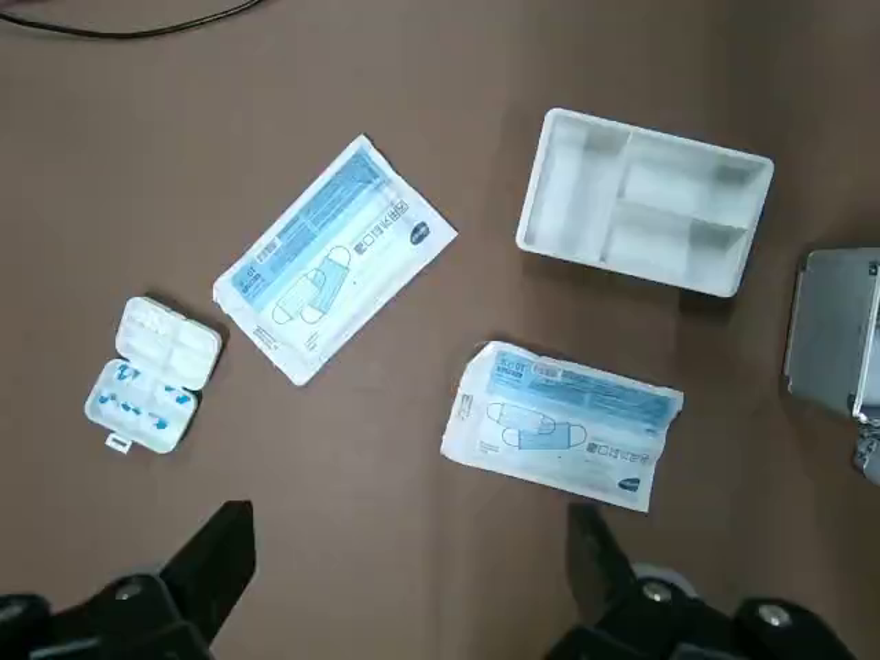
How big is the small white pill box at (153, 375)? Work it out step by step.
Real size ≈ 17.6 cm
Endpoints: (121, 452), (179, 313)
Apparent size = sqrt((179 - 121)^2 + (452 - 313)^2) = 151 px
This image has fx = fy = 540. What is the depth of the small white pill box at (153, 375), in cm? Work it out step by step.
Depth = focal length * real size / apparent size = 540 * 17.6 / 151 = 62.9 cm
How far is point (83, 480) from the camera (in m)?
0.626
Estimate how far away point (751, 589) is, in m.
0.621
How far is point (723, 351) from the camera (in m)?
0.587
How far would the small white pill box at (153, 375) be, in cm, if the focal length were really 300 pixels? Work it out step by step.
Depth = focal length * real size / apparent size = 300 * 17.6 / 151 = 35.0 cm
